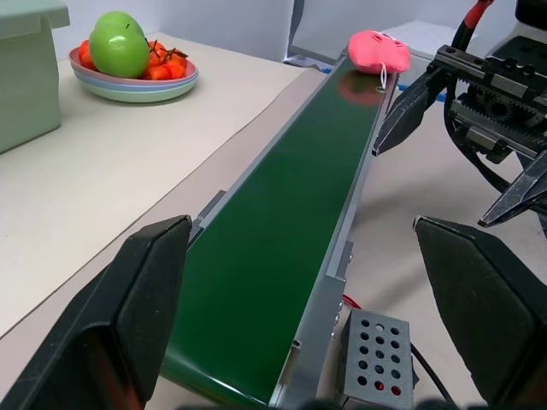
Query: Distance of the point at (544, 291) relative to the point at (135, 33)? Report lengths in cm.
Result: About 51.5 cm apart.
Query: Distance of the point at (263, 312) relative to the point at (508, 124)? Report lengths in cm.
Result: About 16.4 cm apart.
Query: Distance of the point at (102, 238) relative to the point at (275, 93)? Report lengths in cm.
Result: About 40.2 cm apart.
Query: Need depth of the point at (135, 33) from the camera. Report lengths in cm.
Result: I'd say 44.7 cm.
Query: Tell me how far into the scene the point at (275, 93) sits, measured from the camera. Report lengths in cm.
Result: Estimated at 58.7 cm.
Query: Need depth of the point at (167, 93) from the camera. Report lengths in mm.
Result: The depth is 485 mm.
